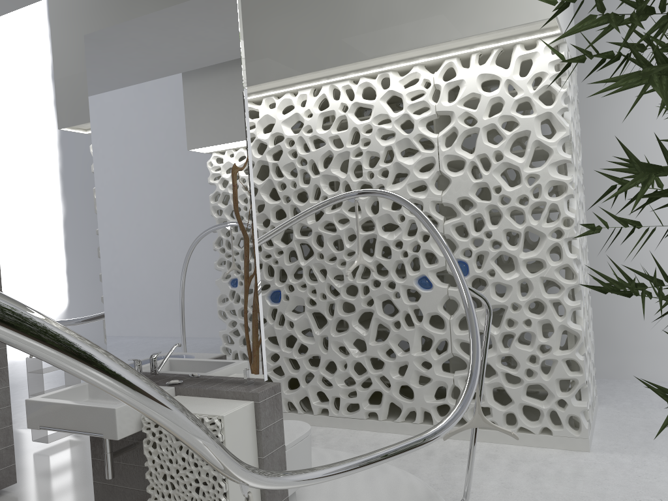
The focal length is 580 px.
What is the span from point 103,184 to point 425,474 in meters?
2.91

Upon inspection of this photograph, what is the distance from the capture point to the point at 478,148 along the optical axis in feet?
15.1

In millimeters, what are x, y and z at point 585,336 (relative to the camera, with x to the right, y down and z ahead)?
(1963, 675, 4515)

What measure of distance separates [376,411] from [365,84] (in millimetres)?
2862

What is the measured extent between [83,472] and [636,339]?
545 centimetres

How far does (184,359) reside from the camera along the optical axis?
313cm

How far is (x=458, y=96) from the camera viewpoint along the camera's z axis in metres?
4.68

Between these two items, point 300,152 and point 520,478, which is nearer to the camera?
point 520,478

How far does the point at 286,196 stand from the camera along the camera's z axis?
5.46 m

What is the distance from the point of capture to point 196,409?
8.88 ft

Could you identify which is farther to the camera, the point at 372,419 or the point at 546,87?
the point at 372,419

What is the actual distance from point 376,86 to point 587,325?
266 centimetres

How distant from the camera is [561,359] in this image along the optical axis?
14.3ft

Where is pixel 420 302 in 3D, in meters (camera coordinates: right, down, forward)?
(0.73, 0.44, 4.86)

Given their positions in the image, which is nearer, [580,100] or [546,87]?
[546,87]

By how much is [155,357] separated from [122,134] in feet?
4.15

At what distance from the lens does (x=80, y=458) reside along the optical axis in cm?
451

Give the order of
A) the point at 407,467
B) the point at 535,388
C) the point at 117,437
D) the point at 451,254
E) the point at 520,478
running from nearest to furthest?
the point at 117,437
the point at 451,254
the point at 520,478
the point at 407,467
the point at 535,388

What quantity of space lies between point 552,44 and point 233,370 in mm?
3338

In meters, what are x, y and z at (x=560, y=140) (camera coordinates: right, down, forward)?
(1.69, -0.82, 4.32)

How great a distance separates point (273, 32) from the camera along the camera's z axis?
4.94 metres

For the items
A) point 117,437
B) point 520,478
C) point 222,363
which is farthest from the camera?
point 520,478

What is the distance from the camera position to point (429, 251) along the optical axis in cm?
484
